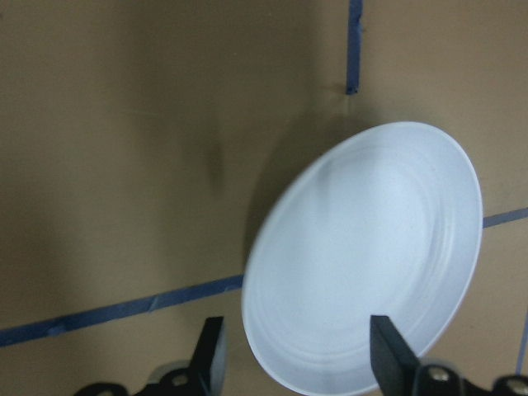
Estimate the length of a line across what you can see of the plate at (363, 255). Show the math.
True span ≈ 19.5 cm
Edge pixels: (273, 378), (456, 142)
Span in pixels = √((456 - 273)² + (378 - 142)²) = 299 px
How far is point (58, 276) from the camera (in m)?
0.199
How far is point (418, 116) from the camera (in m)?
0.273
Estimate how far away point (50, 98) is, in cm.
17.6
